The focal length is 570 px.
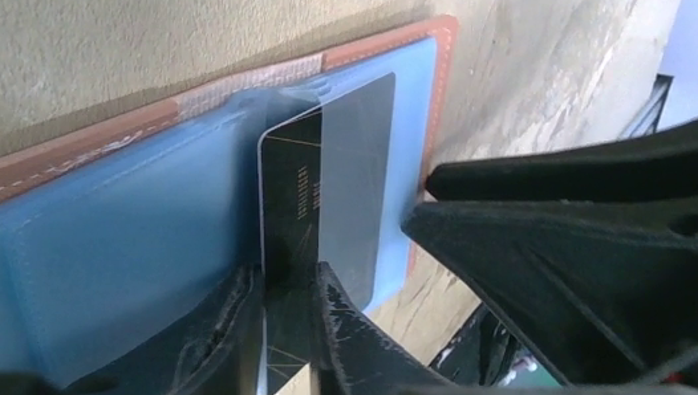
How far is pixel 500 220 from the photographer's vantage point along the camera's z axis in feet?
0.568

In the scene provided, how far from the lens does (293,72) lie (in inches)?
5.60

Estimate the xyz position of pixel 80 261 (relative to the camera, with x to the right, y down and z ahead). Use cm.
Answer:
(-5.0, 1.2, 10.3)

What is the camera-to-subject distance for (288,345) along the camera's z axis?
0.158m

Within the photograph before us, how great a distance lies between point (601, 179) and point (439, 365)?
184 millimetres

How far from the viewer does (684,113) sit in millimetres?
623

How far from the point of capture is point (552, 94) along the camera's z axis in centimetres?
32.4

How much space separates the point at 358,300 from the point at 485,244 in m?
0.044

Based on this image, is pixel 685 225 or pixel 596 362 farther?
pixel 596 362

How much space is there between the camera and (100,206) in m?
0.103

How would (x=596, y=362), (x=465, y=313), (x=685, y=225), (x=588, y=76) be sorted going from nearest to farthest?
1. (x=685, y=225)
2. (x=596, y=362)
3. (x=465, y=313)
4. (x=588, y=76)

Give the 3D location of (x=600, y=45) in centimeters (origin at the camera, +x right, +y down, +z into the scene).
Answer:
(15.9, -9.7, 36.8)

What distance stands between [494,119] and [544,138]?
92 mm

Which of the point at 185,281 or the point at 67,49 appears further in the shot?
the point at 185,281

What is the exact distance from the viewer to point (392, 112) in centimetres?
16.8

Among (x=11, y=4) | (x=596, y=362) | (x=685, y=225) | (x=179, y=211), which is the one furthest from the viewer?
(x=596, y=362)

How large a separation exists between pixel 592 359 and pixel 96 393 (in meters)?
0.157

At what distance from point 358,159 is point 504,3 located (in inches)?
4.49

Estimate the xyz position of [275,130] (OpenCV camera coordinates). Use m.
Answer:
(-0.016, -0.015, 0.125)

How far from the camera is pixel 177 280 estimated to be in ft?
0.410

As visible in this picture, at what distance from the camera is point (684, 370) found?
16.3 centimetres

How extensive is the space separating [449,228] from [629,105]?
1.346 feet

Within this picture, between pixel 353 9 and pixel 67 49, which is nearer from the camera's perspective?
pixel 67 49
